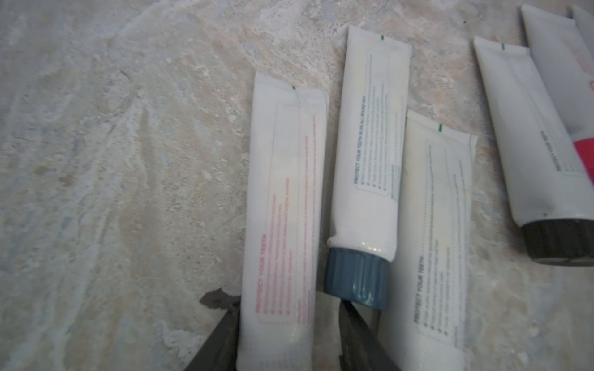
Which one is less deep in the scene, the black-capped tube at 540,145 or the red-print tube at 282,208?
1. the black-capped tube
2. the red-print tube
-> 2
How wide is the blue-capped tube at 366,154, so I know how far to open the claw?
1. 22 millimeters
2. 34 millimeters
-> 2
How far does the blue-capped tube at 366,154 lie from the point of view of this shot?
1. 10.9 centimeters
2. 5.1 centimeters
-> 1
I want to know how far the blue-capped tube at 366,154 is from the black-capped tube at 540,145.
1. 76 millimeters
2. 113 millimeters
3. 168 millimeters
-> 2
